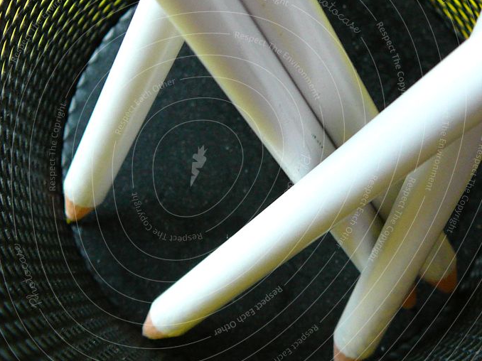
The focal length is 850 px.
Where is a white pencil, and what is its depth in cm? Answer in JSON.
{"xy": [121, 106], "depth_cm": 15.9}
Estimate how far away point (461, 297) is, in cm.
17.1
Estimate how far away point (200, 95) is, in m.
0.184
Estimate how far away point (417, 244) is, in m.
0.149
